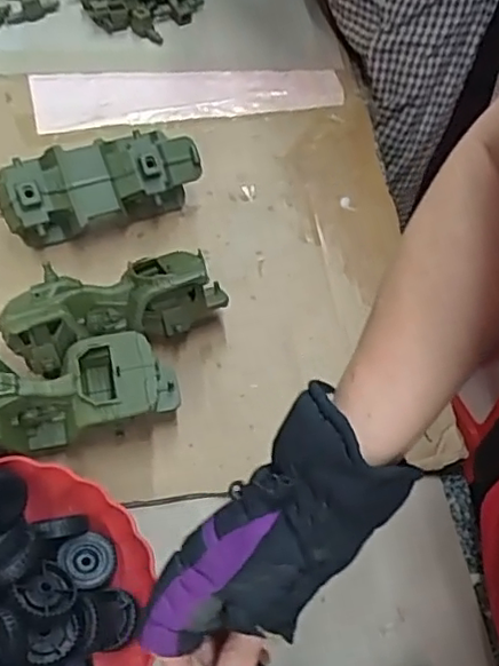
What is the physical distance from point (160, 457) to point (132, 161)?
29.0 centimetres

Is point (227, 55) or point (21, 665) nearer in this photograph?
point (21, 665)

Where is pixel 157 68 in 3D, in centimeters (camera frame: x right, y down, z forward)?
(-11.0, -31.6, 90.6)

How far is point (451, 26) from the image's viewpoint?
85.3 cm

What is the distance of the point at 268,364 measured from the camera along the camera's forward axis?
2.079 ft

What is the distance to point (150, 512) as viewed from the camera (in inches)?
21.49

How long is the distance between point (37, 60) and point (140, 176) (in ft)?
1.001

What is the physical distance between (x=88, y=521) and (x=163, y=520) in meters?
0.058

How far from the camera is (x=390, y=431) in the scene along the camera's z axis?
37.0cm

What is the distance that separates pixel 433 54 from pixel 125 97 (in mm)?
367

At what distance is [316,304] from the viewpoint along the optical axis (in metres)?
0.681

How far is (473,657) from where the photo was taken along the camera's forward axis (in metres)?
0.483

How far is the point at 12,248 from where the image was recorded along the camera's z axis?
720 mm

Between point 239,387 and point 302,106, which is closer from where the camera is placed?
point 239,387

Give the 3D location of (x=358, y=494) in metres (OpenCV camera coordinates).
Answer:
(0.058, 0.086, 0.353)

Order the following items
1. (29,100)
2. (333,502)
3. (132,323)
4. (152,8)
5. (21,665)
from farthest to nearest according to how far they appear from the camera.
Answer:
1. (152,8)
2. (29,100)
3. (132,323)
4. (21,665)
5. (333,502)

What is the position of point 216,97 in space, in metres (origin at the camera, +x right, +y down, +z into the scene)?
(-0.036, -0.271, 0.867)

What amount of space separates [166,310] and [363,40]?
48.8 centimetres

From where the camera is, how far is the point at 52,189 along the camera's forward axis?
2.202 ft

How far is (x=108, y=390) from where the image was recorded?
0.571 metres

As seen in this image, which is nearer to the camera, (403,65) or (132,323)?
(132,323)

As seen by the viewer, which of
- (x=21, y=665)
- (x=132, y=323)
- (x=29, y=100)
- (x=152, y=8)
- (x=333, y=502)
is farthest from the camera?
(x=152, y=8)

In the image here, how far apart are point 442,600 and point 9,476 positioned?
345 mm
